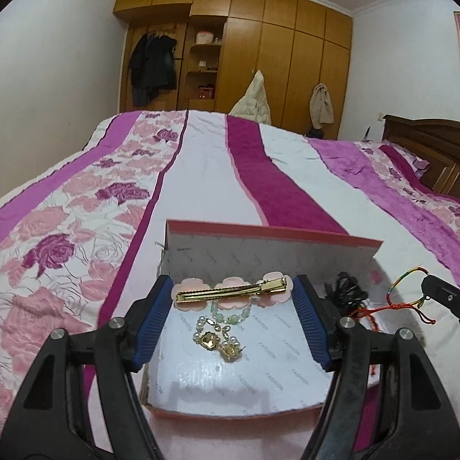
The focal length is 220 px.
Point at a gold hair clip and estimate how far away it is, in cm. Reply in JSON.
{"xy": [278, 285], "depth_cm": 10.9}
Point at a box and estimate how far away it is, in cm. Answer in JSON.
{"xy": [276, 376], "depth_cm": 16.2}
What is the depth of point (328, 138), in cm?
243.6
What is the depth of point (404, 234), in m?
0.451
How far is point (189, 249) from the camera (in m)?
0.223
